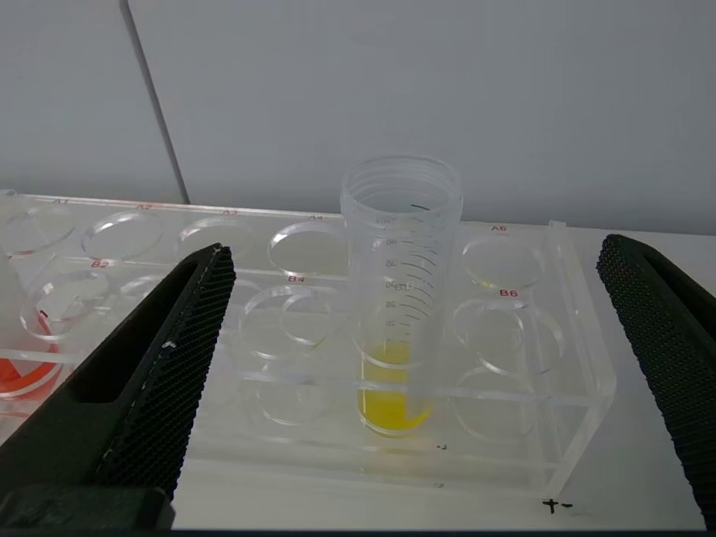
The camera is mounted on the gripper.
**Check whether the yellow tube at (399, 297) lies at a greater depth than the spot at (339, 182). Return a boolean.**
false

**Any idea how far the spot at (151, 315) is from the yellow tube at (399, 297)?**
I get 0.071 metres.

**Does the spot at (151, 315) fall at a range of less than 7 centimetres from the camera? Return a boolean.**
false

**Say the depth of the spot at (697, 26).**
It's about 0.239 metres away.

